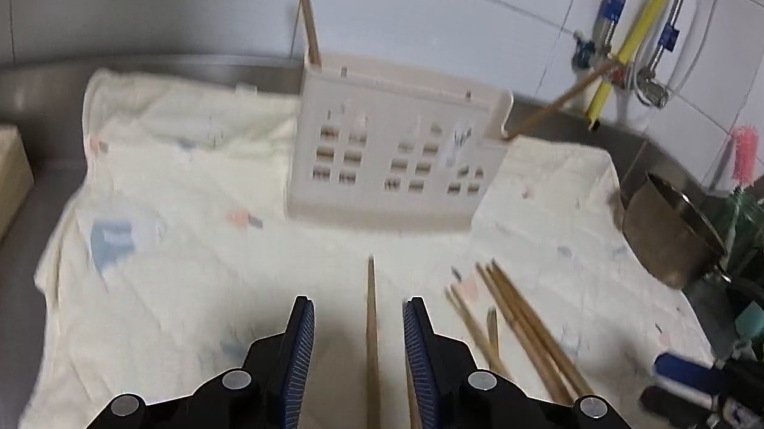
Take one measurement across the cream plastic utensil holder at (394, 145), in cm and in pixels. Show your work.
Real size ≈ 14.9 cm
Edge pixels: (389, 228), (412, 67)
Apparent size = √((412 − 389)² + (228 − 67)²) = 163 px
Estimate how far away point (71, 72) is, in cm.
27.3
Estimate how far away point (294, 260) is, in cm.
30.1
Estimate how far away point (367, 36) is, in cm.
36.7
